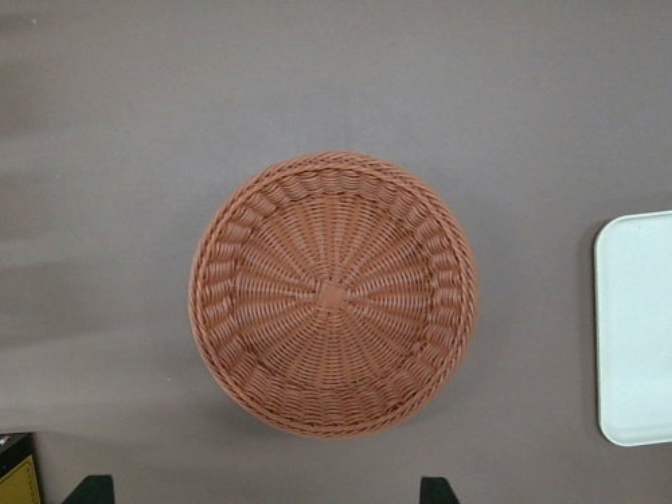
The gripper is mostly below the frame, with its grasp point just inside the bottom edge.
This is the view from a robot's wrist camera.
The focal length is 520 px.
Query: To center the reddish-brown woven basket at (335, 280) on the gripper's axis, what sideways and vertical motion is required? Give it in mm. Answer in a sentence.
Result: Getting the TCP in line with the reddish-brown woven basket takes 42 millimeters to the right and 25 millimeters up.
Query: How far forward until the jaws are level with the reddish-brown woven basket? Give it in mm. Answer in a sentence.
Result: Looking down the gripper's axis, the fingertips are behind the reddish-brown woven basket by 416 millimeters.
